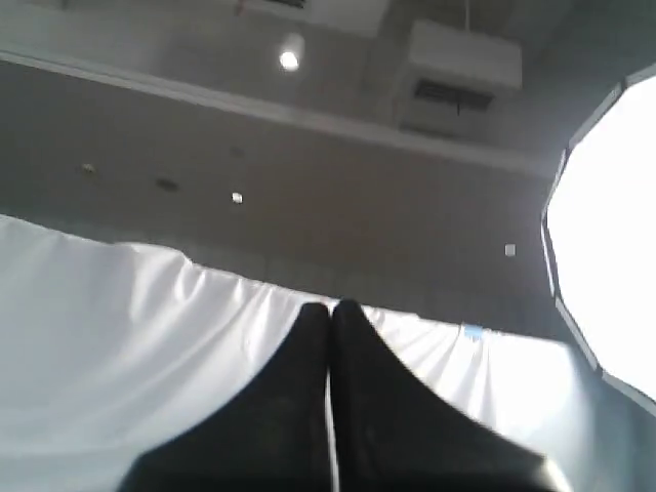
Straight-line distance, the surface at (387,142) to the surface at (109,425): 174 centimeters.
The nearer to the camera, of the surface at (109,425) and the surface at (115,232), is the surface at (109,425).
The distance from the surface at (192,21) to the surface at (115,232) is 138 centimeters.
